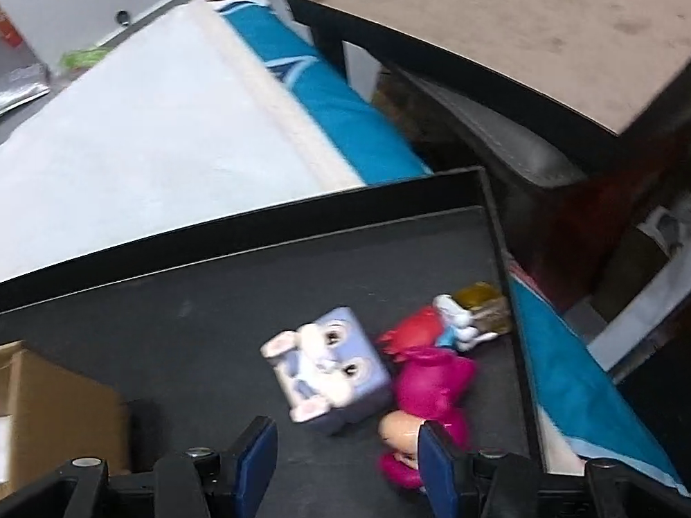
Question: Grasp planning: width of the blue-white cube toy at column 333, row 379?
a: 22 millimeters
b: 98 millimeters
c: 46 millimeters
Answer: c: 46 millimeters

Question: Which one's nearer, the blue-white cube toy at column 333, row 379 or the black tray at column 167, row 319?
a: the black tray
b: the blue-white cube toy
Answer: b: the blue-white cube toy

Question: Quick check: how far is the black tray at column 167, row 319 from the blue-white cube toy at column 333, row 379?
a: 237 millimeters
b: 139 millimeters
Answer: b: 139 millimeters

